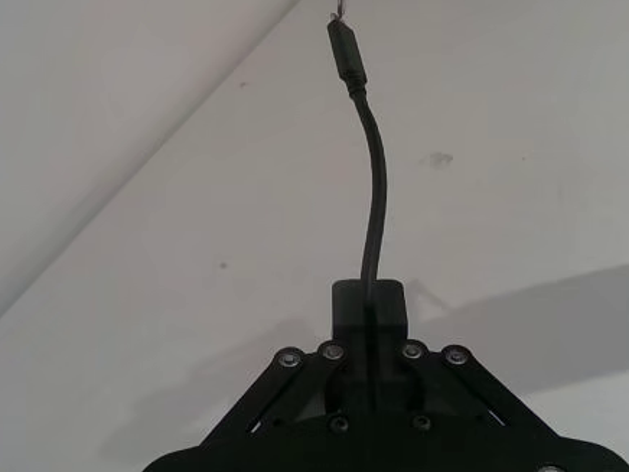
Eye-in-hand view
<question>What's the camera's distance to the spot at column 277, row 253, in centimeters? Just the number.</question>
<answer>44.7</answer>
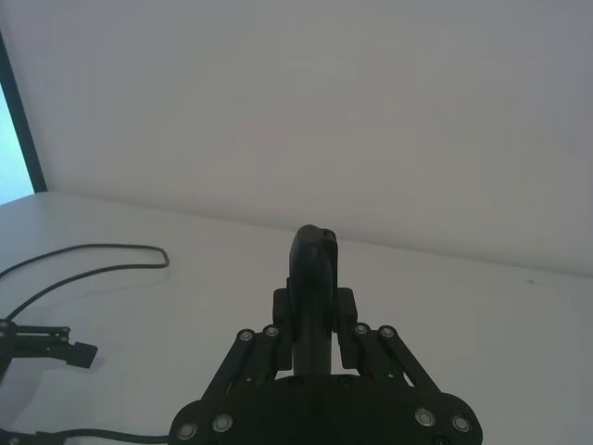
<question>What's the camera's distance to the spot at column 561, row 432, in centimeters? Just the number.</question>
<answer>28.9</answer>
